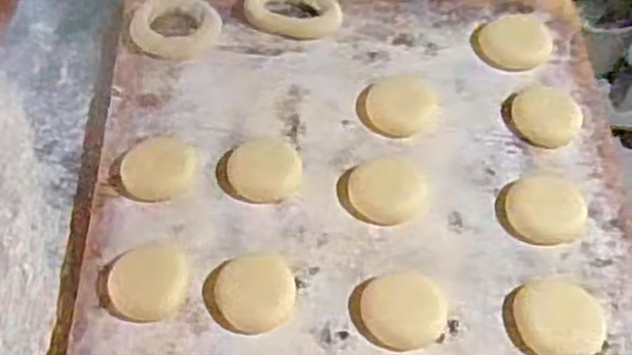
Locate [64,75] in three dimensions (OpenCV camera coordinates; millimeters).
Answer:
(-234, -96, 673)

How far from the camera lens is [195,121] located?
622 mm

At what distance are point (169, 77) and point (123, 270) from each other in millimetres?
196

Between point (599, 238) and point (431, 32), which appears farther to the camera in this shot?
point (431, 32)

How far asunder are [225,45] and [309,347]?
0.985ft

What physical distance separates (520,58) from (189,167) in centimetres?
32.1

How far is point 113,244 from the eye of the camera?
546 mm

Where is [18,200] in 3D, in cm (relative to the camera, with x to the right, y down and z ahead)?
(-24.5, 1.9, 59.0)

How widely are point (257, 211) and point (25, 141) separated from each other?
223 mm

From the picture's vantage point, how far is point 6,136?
0.626 meters

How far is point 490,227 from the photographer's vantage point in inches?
22.73

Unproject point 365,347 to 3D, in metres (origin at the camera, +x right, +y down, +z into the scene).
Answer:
(0.034, 0.119, 0.512)

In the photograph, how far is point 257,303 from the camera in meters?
0.520

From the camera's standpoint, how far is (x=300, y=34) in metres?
0.686

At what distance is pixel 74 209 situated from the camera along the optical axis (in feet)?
1.917

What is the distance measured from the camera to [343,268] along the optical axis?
54.8 cm

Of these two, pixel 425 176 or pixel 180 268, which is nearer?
pixel 180 268

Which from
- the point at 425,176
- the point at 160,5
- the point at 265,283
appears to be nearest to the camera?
the point at 265,283

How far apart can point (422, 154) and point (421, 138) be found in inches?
0.67

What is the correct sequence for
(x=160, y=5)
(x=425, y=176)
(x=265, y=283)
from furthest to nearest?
(x=160, y=5), (x=425, y=176), (x=265, y=283)

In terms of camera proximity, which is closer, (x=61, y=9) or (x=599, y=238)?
(x=599, y=238)

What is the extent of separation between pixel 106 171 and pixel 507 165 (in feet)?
1.073

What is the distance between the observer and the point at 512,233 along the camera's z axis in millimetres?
574
